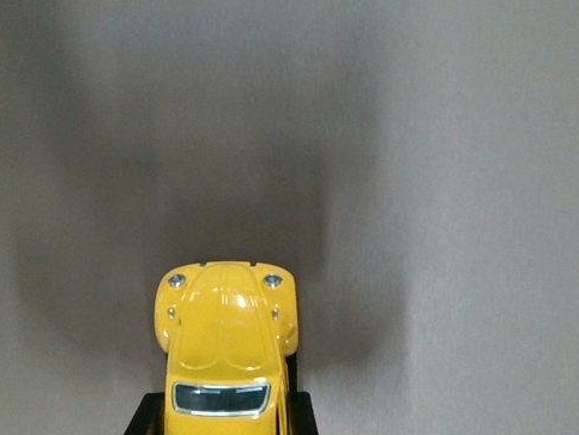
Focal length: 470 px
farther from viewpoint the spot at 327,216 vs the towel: towel not found
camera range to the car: 13.2 cm
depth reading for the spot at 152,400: 14.3 cm
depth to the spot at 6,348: 16.2 cm
